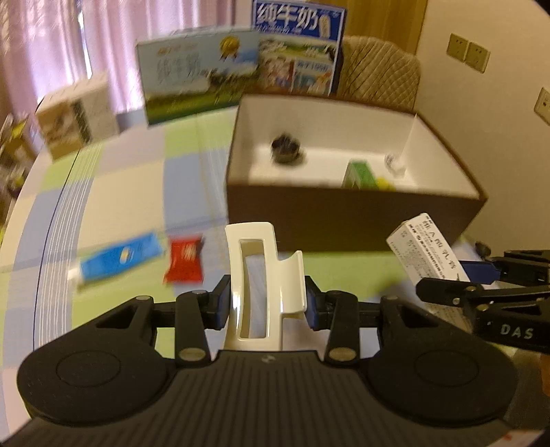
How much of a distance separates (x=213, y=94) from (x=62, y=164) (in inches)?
15.20

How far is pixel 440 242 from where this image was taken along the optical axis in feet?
0.574

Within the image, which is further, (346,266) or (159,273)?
(346,266)

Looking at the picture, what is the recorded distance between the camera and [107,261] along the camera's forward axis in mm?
282

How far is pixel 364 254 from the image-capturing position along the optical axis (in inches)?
12.99

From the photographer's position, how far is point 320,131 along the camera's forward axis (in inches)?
17.80

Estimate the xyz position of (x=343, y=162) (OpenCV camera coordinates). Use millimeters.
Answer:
(143, -107, 463)

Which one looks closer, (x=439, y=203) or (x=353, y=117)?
(x=439, y=203)

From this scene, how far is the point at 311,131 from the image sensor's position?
1.487 ft

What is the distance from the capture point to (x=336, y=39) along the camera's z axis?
19.10 inches

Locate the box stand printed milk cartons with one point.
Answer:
(199, 75)

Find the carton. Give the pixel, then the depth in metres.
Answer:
(430, 251), 0.167 metres

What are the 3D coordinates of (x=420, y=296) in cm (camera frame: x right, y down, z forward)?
(11.5, 5.8, 16.2)

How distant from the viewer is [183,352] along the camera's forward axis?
0.199ft

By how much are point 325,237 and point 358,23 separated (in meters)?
0.726

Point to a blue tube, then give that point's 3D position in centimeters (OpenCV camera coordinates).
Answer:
[117, 261], at (-19.6, 5.4, 28.9)

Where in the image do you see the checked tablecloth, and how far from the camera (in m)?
(120, 192), 0.379 m

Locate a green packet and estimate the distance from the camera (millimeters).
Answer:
[359, 173], 354 millimeters

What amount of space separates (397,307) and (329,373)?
0.151ft

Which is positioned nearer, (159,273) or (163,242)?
(159,273)

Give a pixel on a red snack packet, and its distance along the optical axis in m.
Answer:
(184, 261), 0.289 m

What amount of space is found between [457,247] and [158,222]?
0.476 meters

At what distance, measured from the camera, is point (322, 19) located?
0.455 meters
